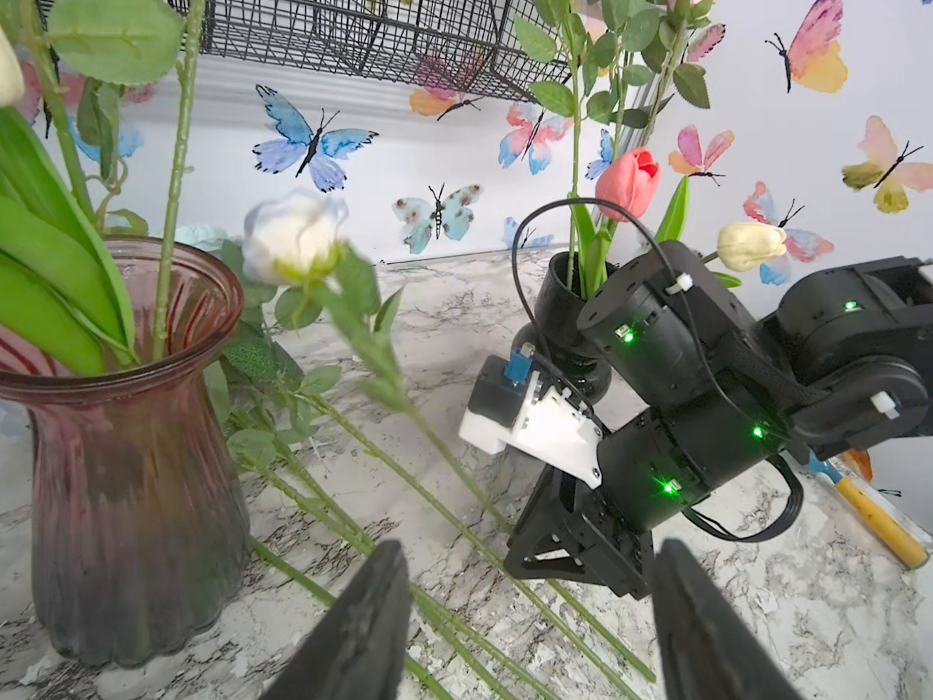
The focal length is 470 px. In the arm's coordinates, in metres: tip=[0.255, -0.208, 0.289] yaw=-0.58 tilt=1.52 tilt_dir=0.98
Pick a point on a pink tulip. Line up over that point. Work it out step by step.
Pink tulip: pixel (630, 181)
Where the gripper would land: below the picture
Gap right in the picture: about 0.059 m
Gap up in the picture: about 0.213 m
Picture right, in the arm's axes = (cos(yaw), sin(yaw)) = (cos(-0.58), sin(-0.58)) = (0.836, -0.548)
Picture up, in the arm's axes = (-sin(yaw), cos(yaw)) = (0.548, 0.836)
Move = gap right * picture right + gap up * picture up = 0.059 * (0.836, -0.548) + 0.213 * (0.548, 0.836) = (0.166, 0.146) m
Goal = tip + move = (0.255, -0.208) + (0.166, 0.146) = (0.421, -0.062) m
Distance to move = sqrt(0.166^2 + 0.146^2) = 0.221 m
Lined up before the move (within 0.02 m)? 0.221 >= 0.02, so no
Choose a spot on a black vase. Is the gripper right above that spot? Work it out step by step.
Black vase: pixel (550, 315)
Where the gripper would land: below the picture
Gap right in the picture: about 0.062 m
Gap up in the picture: about 0.290 m
Picture right, in the arm's axes = (cos(yaw), sin(yaw)) = (cos(-0.58), sin(-0.58)) = (0.836, -0.548)
Picture up, in the arm's axes = (-sin(yaw), cos(yaw)) = (0.548, 0.836)
Move = gap right * picture right + gap up * picture up = 0.062 * (0.836, -0.548) + 0.290 * (0.548, 0.836) = (0.211, 0.208) m
Goal = tip + move = (0.255, -0.208) + (0.211, 0.208) = (0.466, 0.000) m
Distance to move = sqrt(0.211^2 + 0.208^2) = 0.296 m
Lined up (within 0.02 m)? 0.296 >= 0.02, so no
